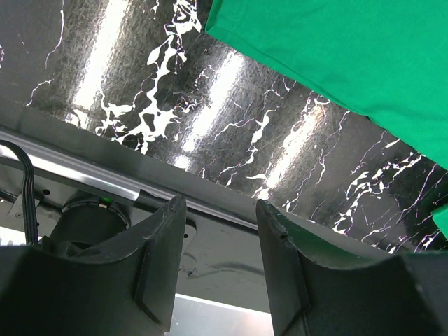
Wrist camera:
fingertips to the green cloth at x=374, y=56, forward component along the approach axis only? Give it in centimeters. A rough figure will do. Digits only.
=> 16
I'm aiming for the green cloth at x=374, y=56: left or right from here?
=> right
